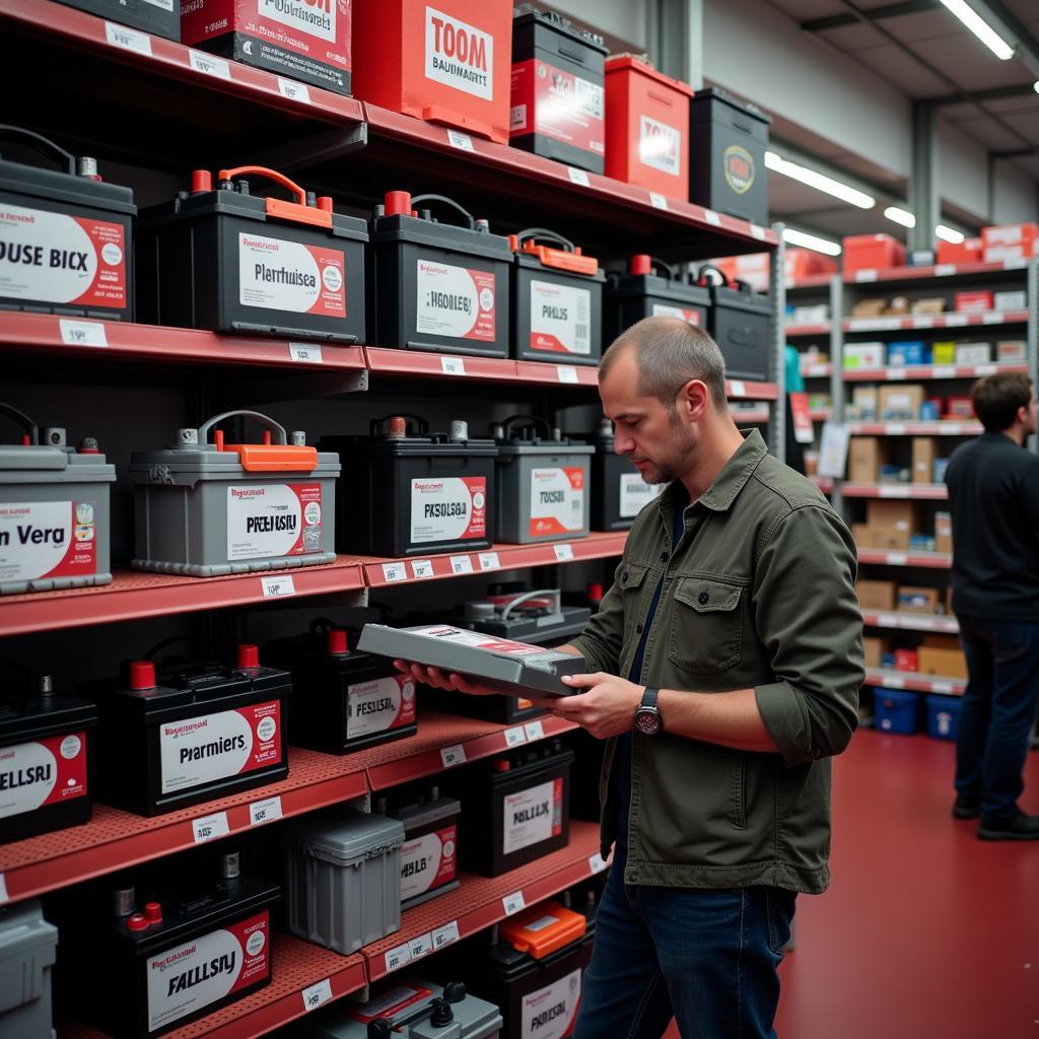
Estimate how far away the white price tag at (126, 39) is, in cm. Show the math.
Opposite edges: (105, 32), (152, 47)
Real size ≈ 9.1 cm
Apparent size = sqrt((152 - 105)^2 + (47 - 32)^2) = 49 px
Focal length ≈ 1010 px
Depth = focal length * real size / apparent size = 1010 * 9.1 / 49 = 187.6 cm
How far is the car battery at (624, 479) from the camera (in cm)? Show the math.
Opposite edges: (606, 419), (603, 531)
Real size ≈ 37.3 cm
Apparent size = sqrt((606 - 603)^2 + (531 - 419)^2) = 112 px
Depth = focal length * real size / apparent size = 1010 * 37.3 / 112 = 336.4 cm
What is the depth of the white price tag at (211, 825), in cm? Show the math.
Opposite edges: (192, 833), (228, 822)
Real size ≈ 7.8 cm
Apparent size = sqrt((228 - 192)^2 + (833 - 822)^2) = 38 px
Depth = focal length * real size / apparent size = 1010 * 7.8 / 38 = 207.3 cm
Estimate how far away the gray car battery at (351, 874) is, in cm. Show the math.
Opposite edges: (345, 811), (345, 955)
Real size ≈ 35.1 cm
Apparent size = 955 - 811 = 144 px
Depth = focal length * real size / apparent size = 1010 * 35.1 / 144 = 246.2 cm
